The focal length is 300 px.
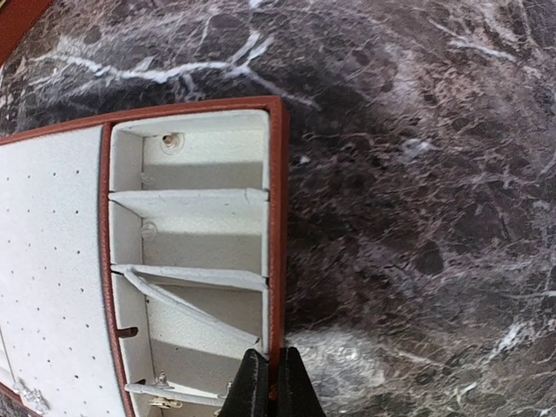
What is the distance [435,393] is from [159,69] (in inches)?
9.53

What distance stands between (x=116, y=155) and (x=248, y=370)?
80mm

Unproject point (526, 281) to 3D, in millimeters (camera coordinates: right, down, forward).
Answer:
(145, 41, 122)

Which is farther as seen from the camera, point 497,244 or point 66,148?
point 497,244

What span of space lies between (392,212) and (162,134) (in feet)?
0.345

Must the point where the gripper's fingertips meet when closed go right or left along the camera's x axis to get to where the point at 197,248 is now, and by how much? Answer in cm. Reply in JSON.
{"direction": "left", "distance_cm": 2.5}

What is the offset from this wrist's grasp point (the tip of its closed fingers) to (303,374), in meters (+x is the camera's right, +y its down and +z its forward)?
(0.009, -0.006, -0.019)

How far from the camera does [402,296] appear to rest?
132 millimetres

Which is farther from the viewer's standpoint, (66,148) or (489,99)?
(489,99)

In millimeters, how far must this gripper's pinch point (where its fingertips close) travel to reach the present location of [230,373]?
16

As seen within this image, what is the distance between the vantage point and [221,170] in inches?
3.69

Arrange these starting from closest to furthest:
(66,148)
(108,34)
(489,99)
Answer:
(66,148), (489,99), (108,34)

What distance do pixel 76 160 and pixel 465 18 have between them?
0.212 meters

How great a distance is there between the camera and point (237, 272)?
0.284ft

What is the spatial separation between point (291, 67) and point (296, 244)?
88 mm

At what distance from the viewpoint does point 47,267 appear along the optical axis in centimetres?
9.6

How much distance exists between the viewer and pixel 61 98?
6.26 inches

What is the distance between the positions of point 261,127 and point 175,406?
0.111 m

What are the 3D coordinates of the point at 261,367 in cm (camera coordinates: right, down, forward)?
(-0.2, 4.7, 8.0)

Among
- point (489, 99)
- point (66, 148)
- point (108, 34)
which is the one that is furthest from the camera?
point (108, 34)

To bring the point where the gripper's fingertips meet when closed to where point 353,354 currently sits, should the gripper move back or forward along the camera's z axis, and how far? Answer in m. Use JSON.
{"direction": "forward", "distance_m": 0.042}

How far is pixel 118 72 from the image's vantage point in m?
0.153

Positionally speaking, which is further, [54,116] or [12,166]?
[54,116]

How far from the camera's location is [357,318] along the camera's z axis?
135 millimetres

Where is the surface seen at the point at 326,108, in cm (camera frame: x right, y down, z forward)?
(2.7, -4.9, 13.7)

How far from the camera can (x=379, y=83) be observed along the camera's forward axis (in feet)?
0.437

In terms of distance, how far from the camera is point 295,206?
139 mm
